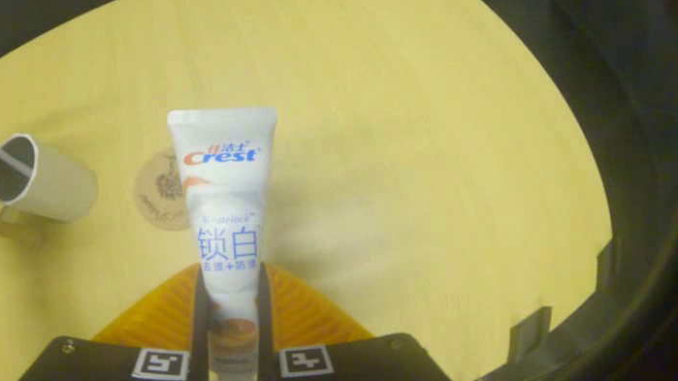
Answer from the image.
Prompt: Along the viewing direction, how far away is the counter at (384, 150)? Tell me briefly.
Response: Approximately 32 centimetres.

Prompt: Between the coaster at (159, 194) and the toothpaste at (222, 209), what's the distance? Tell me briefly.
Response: Roughly 21 centimetres.

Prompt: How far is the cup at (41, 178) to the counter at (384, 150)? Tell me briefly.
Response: Roughly 33 centimetres.

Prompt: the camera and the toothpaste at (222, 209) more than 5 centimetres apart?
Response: Yes

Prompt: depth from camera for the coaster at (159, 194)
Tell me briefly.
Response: Depth: 28 centimetres.

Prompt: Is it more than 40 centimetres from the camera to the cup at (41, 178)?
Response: No

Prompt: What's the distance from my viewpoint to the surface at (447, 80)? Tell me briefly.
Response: About 35 centimetres from the camera.

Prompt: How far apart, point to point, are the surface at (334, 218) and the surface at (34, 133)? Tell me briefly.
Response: Straight line: 41 centimetres.

